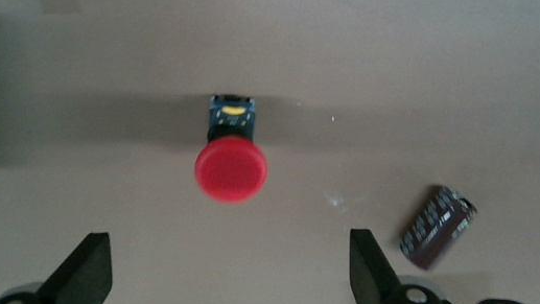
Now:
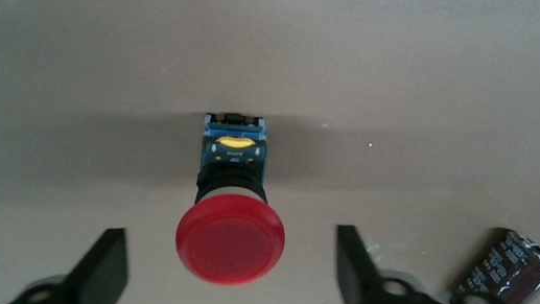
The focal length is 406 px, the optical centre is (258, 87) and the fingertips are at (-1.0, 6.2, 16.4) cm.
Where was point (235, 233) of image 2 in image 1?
[234, 162]
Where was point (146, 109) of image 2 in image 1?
[167, 91]
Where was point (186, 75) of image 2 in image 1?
[197, 66]
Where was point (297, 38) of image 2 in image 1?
[276, 39]
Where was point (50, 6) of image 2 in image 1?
[101, 18]
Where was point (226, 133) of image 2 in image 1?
[226, 105]
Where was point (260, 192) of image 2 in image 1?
[251, 142]
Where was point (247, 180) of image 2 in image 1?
[241, 135]
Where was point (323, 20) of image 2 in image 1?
[295, 26]
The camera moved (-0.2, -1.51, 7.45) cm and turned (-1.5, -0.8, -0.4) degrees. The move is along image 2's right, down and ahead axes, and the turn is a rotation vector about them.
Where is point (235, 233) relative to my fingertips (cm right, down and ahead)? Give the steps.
In image 1: (234, 162)
Lens distortion: small
Corrected for the turn = (234, 162) rotated by (1.5, 0.8, 0.4) degrees = (239, 151)
Disparity in y = 151 - 233 = -82 px
Pixels from centre = 151 - 87 = 64 px
Depth = (focal length × move down - pixels from centre × move ahead) / disparity = (406 × (-1.51) - 64 × 7.45) / (-82) = (-613.06 - 476.8) / (-82) = -1089.86 / (-82) = 13.3 cm
Right of the camera = (x - centre x) × depth / focal length = (235 - 258) × 13.3 / 406 = -0.8 cm
Down from the camera = (y - centre y) × depth / focal length = (233 - 87) × 13.3 / 406 = 4.8 cm
Offset = (right, down, depth) - fingertips = (-0.8, 4.8, 13.3) - (-1.0, 6.2, 16.4) = (0.2, -1.4, -3.1) cm
Is that point where the fingertips would close? maybe
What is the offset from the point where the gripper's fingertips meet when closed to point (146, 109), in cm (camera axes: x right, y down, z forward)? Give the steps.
In image 1: (167, 91)
Lens distortion: small
Corrected for the turn = (167, 91) rotated by (1.5, 0.8, 0.4) degrees = (173, 80)
Disparity in y = 80 - 109 = -29 px
Pixels from centre = 80 - 87 = -7 px
Depth = (focal length × move down - pixels from centre × move ahead) / disparity = (406 × (-1.51) - (-7) × 7.45) / (-29) = (-613.06 - (-52.15)) / (-29) = -560.91 / (-29) = 19.3 cm
Right of the camera = (x - centre x) × depth / focal length = (146 - 258) × 19.3 / 406 = -5.3 cm
Down from the camera = (y - centre y) × depth / focal length = (109 - 87) × 19.3 / 406 = 1.0 cm
Offset = (right, down, depth) - fingertips = (-5.3, 1.0, 19.3) - (-1.0, 6.2, 16.4) = (-4.3, -5.2, 2.9) cm
Is that point where the fingertips would close? no
